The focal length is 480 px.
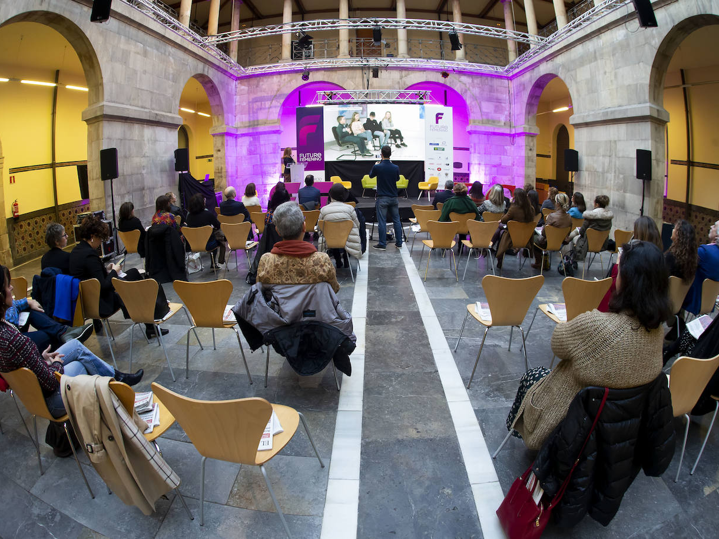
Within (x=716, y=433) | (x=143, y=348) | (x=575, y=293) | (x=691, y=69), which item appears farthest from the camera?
(x=691, y=69)

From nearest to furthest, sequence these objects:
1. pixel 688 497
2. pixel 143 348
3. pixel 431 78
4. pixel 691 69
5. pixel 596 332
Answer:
1. pixel 596 332
2. pixel 688 497
3. pixel 143 348
4. pixel 691 69
5. pixel 431 78

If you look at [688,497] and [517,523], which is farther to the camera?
[688,497]

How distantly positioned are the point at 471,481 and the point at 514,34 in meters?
13.9

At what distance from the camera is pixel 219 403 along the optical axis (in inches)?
74.4

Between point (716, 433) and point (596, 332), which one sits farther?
point (716, 433)

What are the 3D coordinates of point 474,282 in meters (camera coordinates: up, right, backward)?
(-0.17, 1.46, -6.13)

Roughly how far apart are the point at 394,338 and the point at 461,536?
7.58 ft

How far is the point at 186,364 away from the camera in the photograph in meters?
3.72

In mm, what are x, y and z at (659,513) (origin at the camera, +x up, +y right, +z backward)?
(-1165, 1433, -2313)

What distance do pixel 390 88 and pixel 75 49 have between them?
990 centimetres

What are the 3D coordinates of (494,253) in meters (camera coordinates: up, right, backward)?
(0.25, 2.12, -7.59)

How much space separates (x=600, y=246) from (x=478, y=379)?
146 inches

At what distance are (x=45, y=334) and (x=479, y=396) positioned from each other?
9.83 feet

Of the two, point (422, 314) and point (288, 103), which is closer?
point (422, 314)

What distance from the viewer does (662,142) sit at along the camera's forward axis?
8.97 metres

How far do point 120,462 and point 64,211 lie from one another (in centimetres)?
1140

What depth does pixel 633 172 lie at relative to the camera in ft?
30.8

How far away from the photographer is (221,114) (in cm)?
1554

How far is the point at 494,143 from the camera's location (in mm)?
16601

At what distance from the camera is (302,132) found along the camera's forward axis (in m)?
13.8

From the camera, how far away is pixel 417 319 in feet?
16.0

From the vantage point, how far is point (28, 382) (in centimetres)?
238
